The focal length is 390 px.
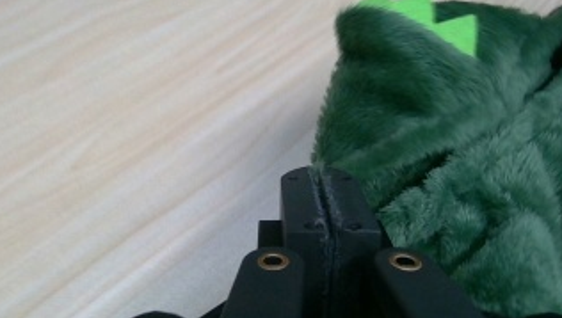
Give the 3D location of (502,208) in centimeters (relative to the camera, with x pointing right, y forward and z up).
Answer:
(6.2, 10.7, -1.4)

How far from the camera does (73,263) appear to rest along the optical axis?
0.546 feet

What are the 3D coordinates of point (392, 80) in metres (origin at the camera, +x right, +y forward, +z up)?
(0.034, 0.119, 0.024)

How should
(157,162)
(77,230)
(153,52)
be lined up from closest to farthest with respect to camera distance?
(77,230) < (157,162) < (153,52)

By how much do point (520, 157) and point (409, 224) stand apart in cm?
4.6

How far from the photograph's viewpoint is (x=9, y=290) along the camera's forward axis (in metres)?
0.158

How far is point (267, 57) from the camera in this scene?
0.252 meters

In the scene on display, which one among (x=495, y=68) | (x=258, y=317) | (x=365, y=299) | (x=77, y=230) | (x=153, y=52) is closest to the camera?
(x=258, y=317)

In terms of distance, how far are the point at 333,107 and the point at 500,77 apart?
2.27 inches

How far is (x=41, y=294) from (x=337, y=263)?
14.1 centimetres

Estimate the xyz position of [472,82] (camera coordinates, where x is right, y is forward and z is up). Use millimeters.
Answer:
(56, 114, 22)

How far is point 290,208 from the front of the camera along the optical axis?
0.090m

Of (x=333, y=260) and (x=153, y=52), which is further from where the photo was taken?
(x=153, y=52)

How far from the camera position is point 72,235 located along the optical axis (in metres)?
0.174

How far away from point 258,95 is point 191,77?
0.143ft

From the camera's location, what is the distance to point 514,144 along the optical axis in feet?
0.397

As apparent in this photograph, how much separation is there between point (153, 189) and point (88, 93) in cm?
8.0

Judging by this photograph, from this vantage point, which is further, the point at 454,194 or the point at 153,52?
the point at 153,52

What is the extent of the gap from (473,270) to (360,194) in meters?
0.038

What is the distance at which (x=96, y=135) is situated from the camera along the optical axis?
20.7cm

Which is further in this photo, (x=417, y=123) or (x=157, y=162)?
(x=157, y=162)

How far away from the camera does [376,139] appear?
122 mm

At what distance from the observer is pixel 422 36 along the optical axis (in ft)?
0.381
